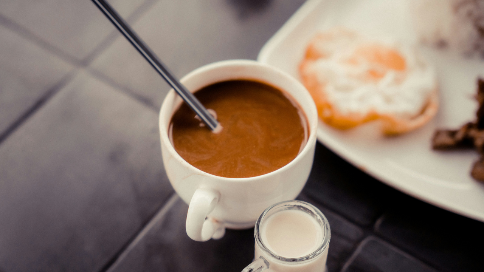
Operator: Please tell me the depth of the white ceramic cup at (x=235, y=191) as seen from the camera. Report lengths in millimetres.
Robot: 244 millimetres
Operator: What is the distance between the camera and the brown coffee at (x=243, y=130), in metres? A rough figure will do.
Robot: 0.28 metres
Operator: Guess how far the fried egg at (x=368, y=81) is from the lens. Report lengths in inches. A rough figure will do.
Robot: 14 inches
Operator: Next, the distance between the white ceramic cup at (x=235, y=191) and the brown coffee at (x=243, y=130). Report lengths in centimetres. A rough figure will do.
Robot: 4 centimetres
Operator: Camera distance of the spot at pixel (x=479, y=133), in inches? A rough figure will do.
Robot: 12 inches
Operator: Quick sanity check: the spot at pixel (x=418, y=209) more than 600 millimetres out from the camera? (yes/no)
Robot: No
